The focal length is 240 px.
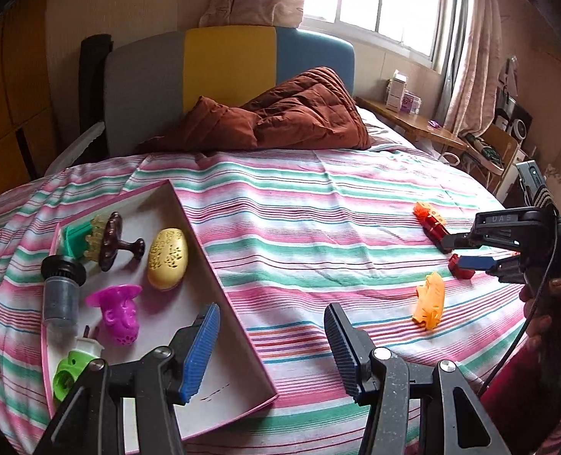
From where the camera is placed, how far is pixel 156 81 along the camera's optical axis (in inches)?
27.87

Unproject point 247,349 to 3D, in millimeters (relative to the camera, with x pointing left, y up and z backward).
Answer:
(24, -89, -154)

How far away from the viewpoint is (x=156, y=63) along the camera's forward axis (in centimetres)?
66.8

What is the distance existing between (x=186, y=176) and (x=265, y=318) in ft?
0.904

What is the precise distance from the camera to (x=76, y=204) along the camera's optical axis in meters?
0.290

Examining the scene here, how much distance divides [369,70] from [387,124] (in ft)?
1.494

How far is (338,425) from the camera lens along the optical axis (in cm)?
12.5

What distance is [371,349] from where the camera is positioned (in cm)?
7.6

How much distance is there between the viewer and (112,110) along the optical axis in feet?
2.332

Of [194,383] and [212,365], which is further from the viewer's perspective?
[212,365]

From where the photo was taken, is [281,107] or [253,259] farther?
[281,107]

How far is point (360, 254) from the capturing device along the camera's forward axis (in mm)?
271

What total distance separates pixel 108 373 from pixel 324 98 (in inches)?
25.53

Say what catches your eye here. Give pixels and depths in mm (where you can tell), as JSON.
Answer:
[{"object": "yellow egg-shaped case", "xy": [168, 259], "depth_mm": 194}, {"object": "black cap", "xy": [63, 268]}, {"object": "bed", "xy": [311, 215], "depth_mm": 312}, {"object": "brown knob", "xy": [114, 241], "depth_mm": 186}, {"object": "shallow pink-edged tray", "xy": [204, 287], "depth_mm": 208}, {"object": "headboard", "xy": [231, 62], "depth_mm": 745}]

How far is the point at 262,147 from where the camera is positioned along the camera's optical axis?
0.436 metres

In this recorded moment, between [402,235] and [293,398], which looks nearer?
[293,398]

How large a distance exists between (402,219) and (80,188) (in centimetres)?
58.8

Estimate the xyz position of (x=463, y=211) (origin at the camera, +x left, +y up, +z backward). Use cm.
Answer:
(-41.3, 4.6, -41.1)
